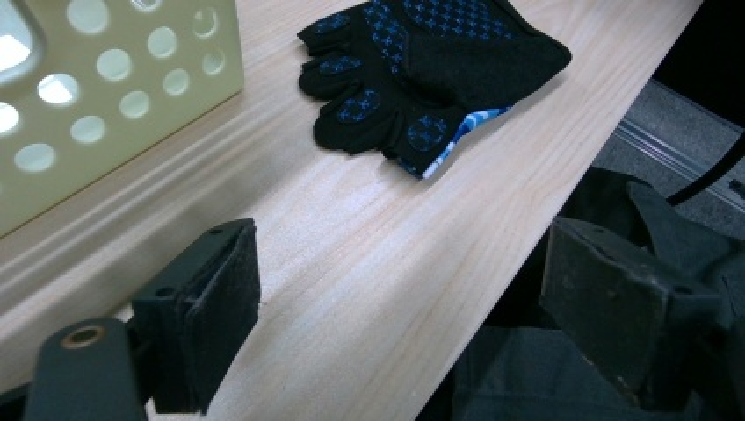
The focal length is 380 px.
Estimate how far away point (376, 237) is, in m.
0.130
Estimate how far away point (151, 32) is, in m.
0.105
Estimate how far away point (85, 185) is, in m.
0.122
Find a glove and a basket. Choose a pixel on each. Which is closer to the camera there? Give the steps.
Glove: at (422, 67), depth ≈ 15.3 cm
Basket: at (130, 65), depth ≈ 10.7 cm
Comparison: 10.7 < 15.3
Answer: basket
